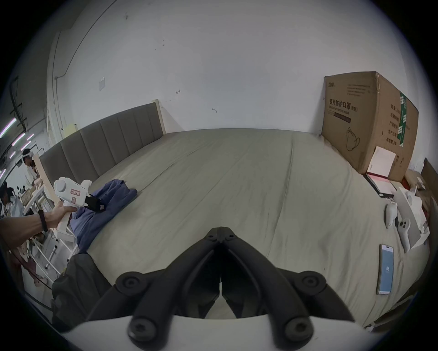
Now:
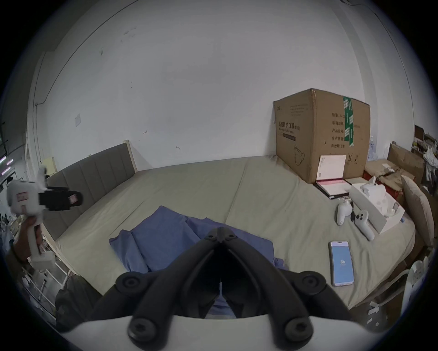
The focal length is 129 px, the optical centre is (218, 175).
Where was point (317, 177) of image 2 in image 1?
[368, 169]
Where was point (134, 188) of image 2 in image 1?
[163, 151]
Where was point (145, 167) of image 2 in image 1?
[175, 129]
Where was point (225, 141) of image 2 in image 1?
[269, 109]
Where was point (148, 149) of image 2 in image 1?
[180, 110]
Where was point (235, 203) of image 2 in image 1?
[292, 180]
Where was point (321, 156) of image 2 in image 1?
[377, 147]
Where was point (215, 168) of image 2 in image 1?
[258, 136]
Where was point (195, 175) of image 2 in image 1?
[237, 141]
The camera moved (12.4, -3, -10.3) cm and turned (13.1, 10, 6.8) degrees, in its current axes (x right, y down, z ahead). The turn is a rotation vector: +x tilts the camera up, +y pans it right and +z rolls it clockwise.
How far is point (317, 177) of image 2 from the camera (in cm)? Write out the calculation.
Match in image 1: (368, 169)
Lens distortion: too large to triangulate
Depth by eye ~ 57.4 cm
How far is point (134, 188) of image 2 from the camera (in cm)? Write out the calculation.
Match in image 1: (163, 151)
Lens distortion: too large to triangulate
Depth by eye ~ 83.9 cm
